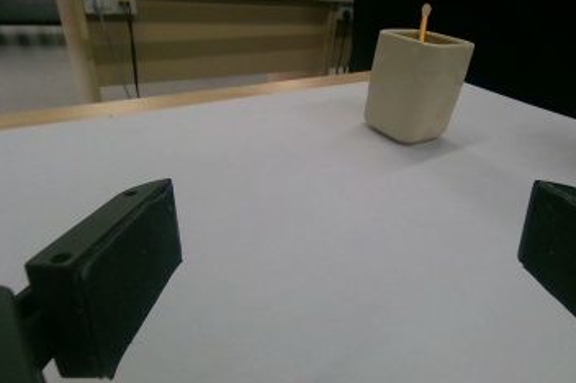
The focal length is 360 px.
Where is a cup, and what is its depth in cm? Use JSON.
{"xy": [419, 69], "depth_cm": 35.3}
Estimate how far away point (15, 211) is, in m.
0.238
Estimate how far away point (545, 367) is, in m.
0.186
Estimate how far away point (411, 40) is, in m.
0.349
